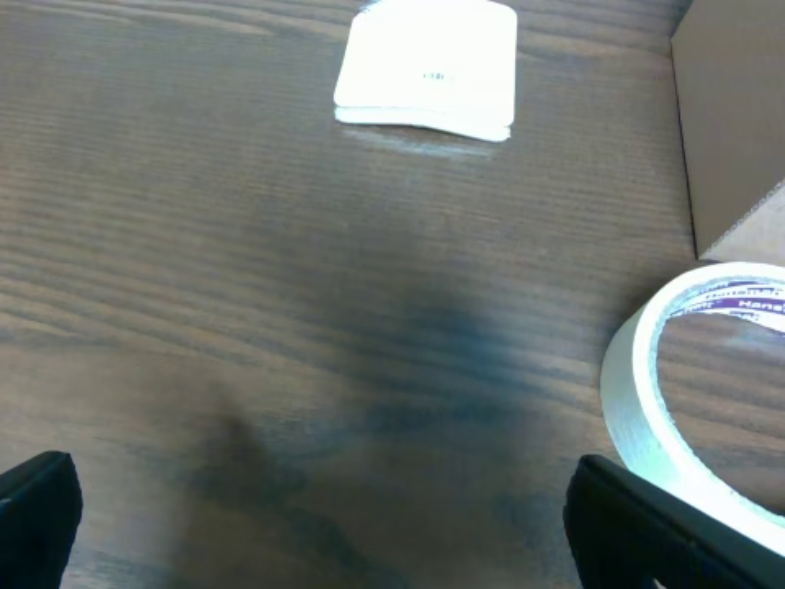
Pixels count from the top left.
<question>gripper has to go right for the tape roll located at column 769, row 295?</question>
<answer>yes</answer>
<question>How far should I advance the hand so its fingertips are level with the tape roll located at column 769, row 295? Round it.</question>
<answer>About 9 centimetres along the axis.</answer>
